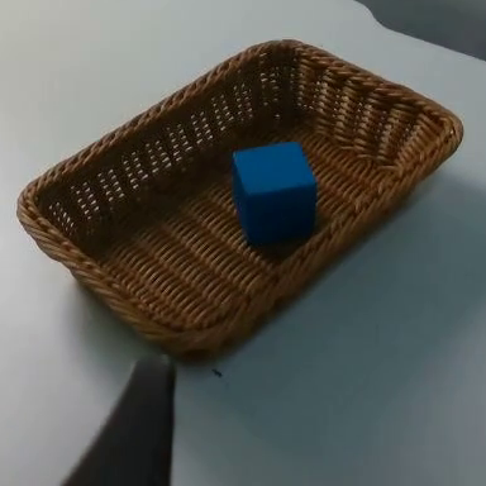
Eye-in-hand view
What depth does the camera see the blue cube at [274, 191] at?
A) 20.8 inches B) 14.3 inches
=> A
Hey, how wide's the blue cube at [274, 191]?
A) 1.4 inches B) 2.4 inches C) 0.5 inches D) 0.9 inches
=> B
Depth to the basket at [124, 315], please.
A) 30.8 inches B) 18.0 inches
=> B
